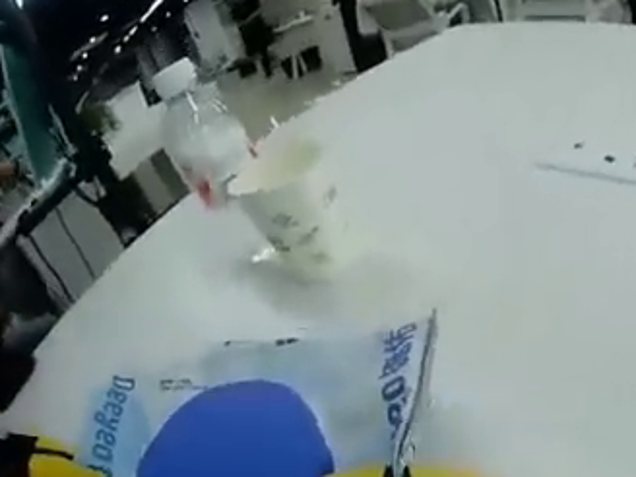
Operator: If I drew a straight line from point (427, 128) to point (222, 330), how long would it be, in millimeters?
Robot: Approximately 302 mm.
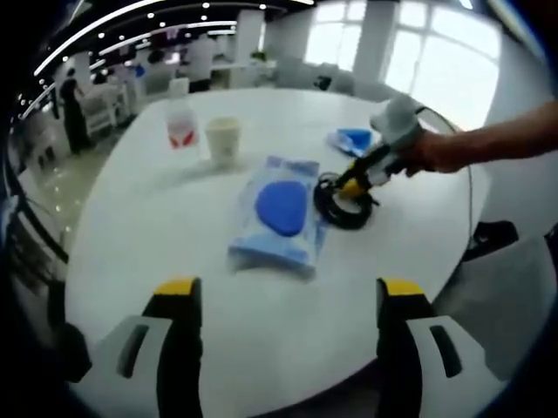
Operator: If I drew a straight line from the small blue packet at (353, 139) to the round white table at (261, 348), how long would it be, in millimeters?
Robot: Approximately 488 mm.
